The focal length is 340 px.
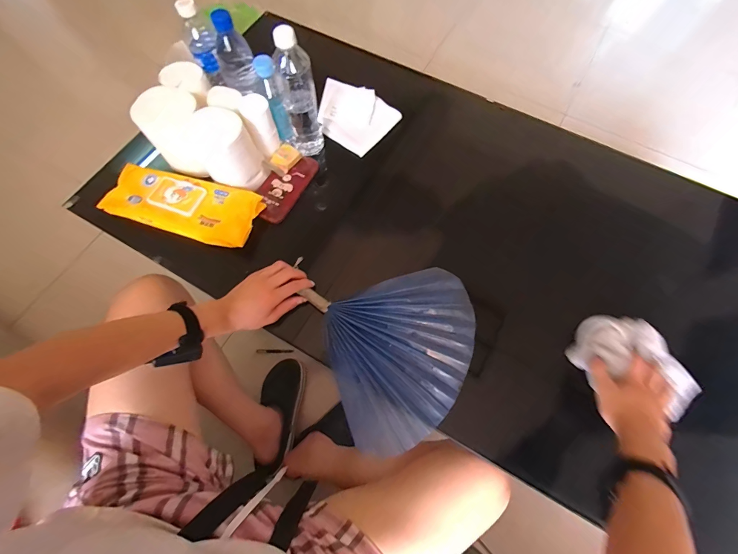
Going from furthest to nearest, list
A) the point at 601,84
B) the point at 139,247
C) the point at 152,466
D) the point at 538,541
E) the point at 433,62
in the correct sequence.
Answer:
the point at 601,84
the point at 433,62
the point at 139,247
the point at 538,541
the point at 152,466

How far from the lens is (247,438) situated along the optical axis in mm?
745

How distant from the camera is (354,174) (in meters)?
0.888

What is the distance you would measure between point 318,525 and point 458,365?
1.078 feet

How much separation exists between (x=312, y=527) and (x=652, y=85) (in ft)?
9.129

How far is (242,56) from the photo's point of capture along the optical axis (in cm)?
59.6

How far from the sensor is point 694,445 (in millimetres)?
583

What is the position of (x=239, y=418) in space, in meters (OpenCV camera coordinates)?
(-0.291, 0.316, 0.750)

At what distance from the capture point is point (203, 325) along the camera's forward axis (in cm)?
50.0

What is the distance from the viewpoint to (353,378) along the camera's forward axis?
54.7cm

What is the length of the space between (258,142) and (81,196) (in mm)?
366

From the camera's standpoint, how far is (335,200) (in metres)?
0.901

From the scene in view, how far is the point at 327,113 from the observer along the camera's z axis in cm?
72.1

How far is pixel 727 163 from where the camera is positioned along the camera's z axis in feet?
5.287

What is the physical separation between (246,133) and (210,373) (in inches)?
19.73

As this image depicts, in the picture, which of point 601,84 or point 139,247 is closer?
point 139,247

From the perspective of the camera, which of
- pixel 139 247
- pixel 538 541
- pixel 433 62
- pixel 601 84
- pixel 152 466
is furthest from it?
pixel 601 84

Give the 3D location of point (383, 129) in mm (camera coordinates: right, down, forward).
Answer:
(32, -320, 725)

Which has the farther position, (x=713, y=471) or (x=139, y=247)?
(x=139, y=247)

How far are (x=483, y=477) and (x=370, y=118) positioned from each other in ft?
2.299

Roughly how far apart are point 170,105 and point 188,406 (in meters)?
0.589

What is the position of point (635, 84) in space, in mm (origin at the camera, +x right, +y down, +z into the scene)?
(1642, -1190, 2068)

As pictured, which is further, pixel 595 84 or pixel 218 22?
pixel 595 84
